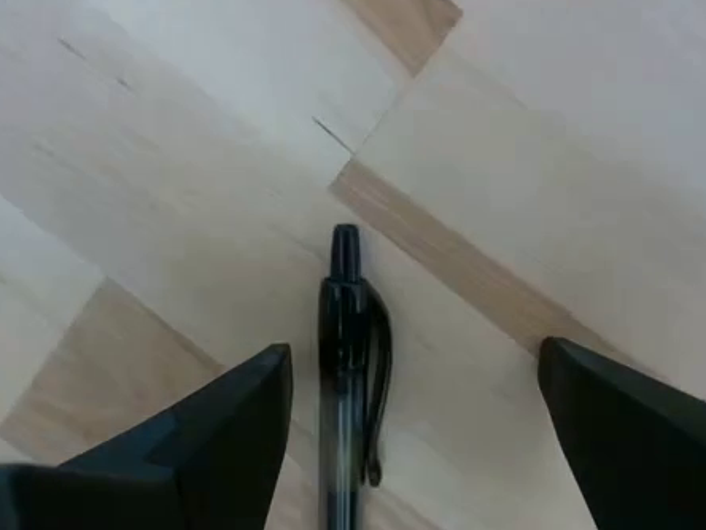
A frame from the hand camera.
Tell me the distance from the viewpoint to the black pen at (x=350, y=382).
10.4 centimeters
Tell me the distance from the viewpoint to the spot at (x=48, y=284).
11.0 centimeters
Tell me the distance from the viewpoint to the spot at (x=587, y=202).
10.0 centimeters
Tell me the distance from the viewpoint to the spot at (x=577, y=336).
10.4 centimeters
